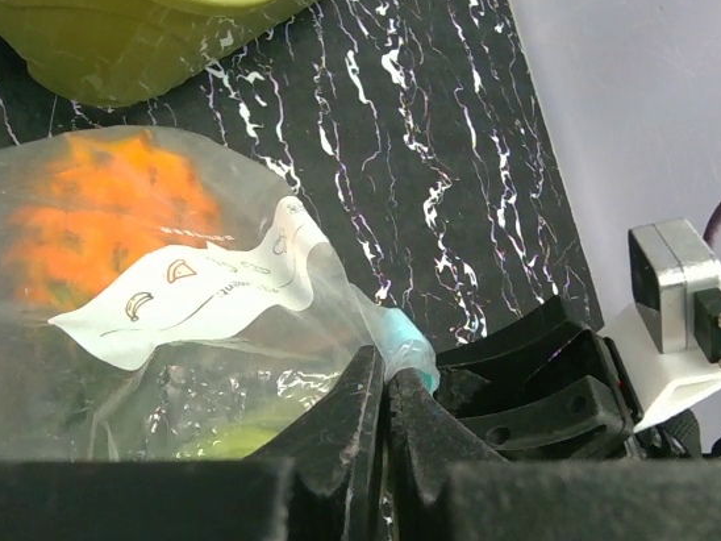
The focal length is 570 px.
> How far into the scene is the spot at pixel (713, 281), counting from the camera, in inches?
7.8 inches
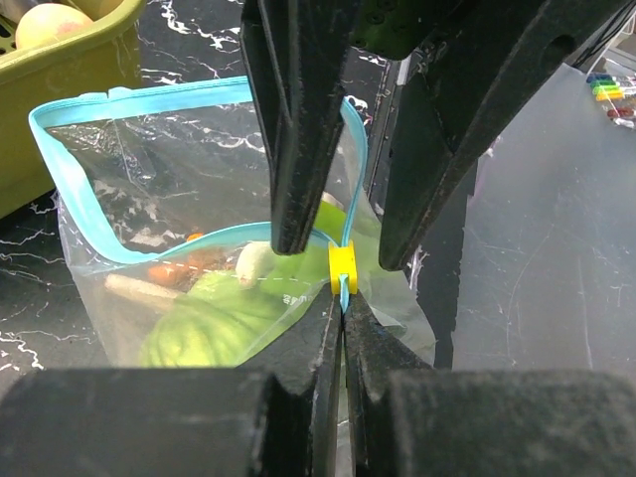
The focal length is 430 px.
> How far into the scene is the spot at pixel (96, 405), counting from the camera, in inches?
1.3 inches
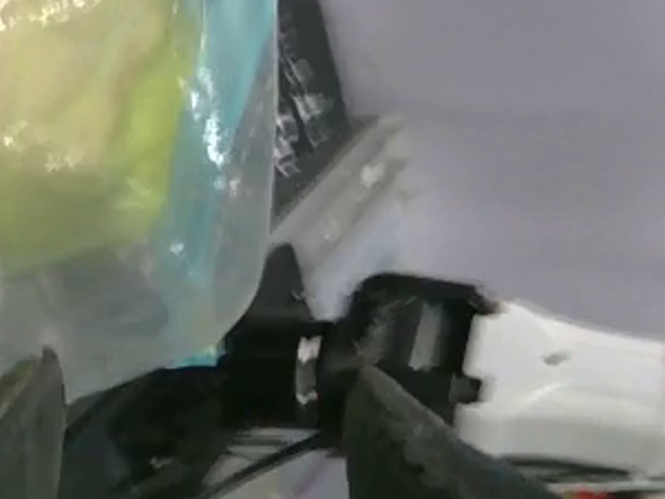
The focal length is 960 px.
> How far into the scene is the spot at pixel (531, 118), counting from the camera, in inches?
27.8 inches
